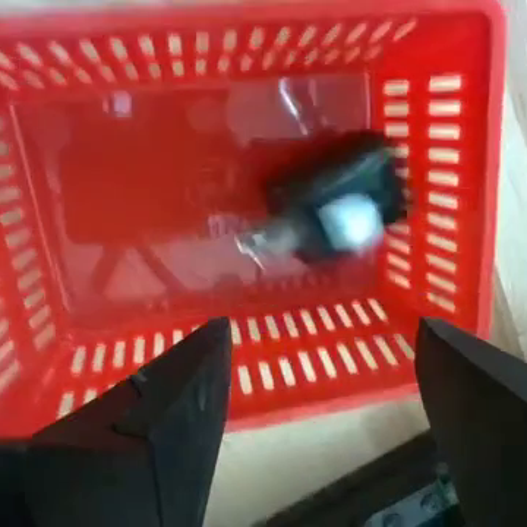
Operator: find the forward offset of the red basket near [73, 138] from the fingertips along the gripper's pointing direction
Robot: Approximately 0.096 m.
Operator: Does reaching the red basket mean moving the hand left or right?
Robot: Left.
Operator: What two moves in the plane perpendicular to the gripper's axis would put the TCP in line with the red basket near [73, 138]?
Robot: 0.095 m to the left, 0.035 m up.
